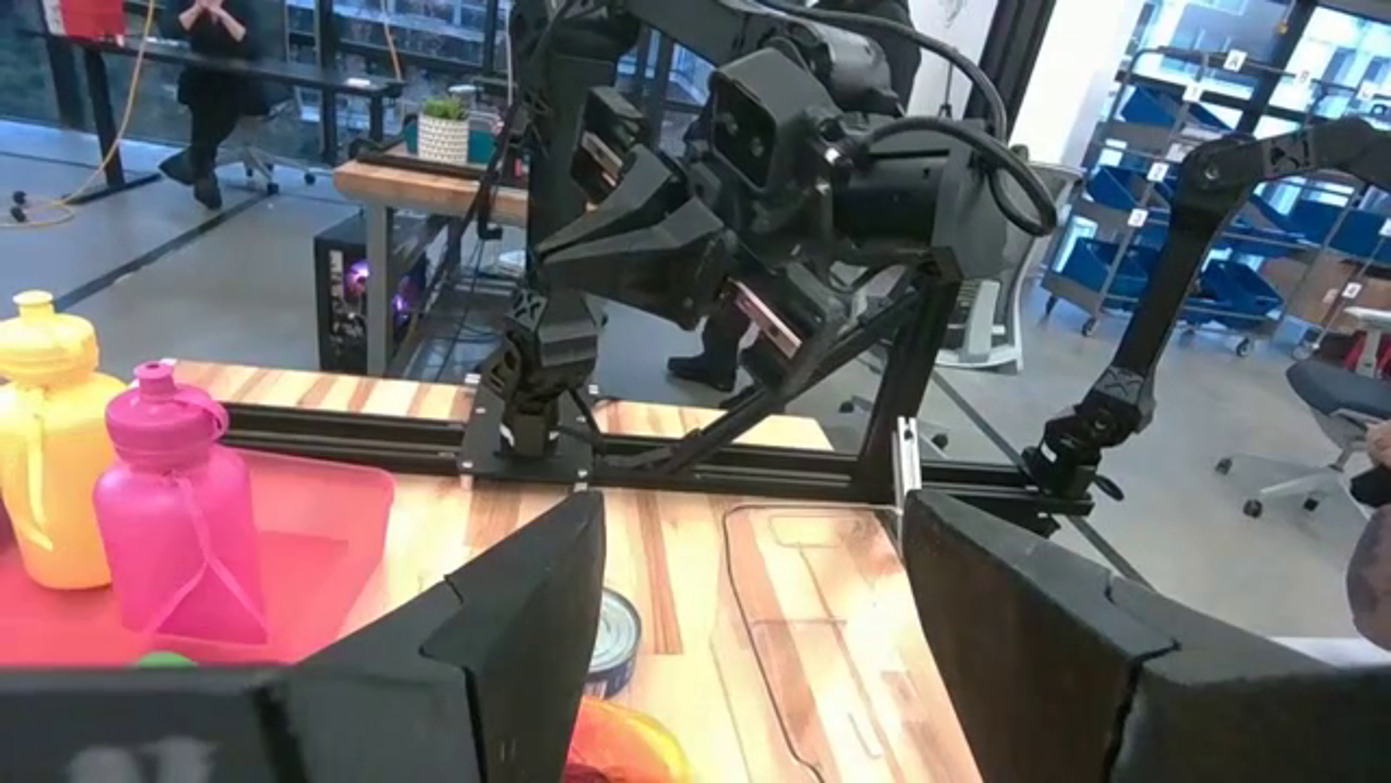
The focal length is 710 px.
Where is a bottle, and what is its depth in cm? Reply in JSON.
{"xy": [55, 444], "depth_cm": 41.7}
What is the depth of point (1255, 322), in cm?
464.9
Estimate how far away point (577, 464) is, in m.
0.68
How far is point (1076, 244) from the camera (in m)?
4.57
